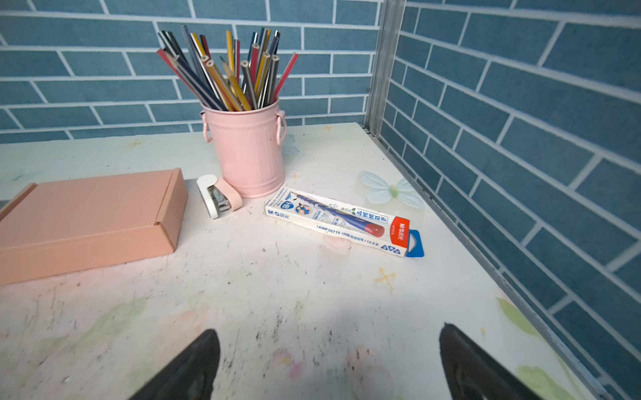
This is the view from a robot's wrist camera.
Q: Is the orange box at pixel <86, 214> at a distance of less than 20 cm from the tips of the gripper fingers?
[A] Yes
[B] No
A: B
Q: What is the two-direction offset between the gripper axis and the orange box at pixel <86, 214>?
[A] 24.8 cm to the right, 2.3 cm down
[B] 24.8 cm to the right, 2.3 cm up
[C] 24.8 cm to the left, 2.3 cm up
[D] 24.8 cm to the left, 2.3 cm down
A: D
